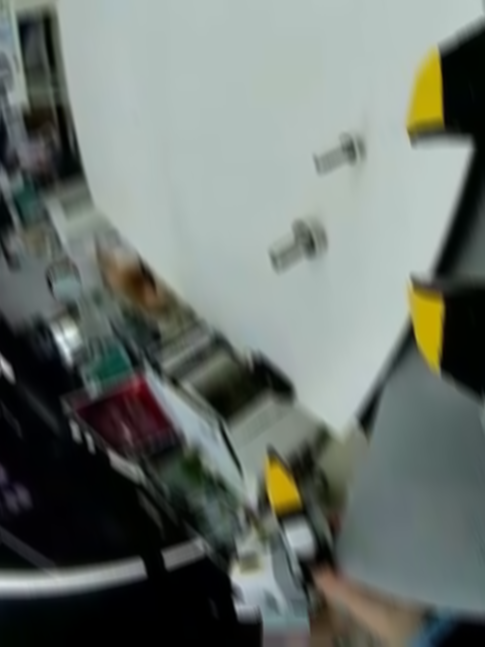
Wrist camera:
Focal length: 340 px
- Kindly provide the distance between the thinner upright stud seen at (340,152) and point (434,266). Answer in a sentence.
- They're about 0.138 metres apart.
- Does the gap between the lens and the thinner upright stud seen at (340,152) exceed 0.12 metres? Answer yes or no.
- Yes
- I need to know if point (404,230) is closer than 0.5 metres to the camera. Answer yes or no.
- Yes
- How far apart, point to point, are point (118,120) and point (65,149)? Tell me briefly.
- About 3.994 metres.
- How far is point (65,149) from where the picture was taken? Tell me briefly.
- Somewhere near 3.618 metres.
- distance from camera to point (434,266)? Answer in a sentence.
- The depth is 0.282 metres.
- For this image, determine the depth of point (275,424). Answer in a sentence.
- It's about 2.508 metres away.
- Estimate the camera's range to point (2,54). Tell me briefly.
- 1.831 metres from the camera.
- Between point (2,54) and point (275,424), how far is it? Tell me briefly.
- Estimated: 3.992 metres.
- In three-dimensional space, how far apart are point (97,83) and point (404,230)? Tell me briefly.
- Estimated: 0.783 metres.
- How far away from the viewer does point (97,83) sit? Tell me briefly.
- About 0.628 metres from the camera.
